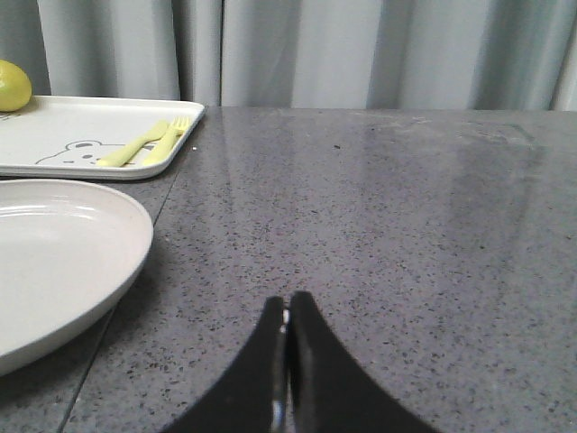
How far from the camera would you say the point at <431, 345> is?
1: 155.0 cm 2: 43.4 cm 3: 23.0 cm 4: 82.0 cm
3

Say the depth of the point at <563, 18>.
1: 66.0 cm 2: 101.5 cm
1

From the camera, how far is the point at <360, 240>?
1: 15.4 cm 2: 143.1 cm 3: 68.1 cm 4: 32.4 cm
4

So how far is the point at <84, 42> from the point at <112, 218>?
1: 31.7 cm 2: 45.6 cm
2

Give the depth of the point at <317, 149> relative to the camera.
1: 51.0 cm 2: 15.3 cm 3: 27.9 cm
1

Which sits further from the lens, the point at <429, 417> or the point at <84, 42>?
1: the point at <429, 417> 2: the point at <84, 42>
2

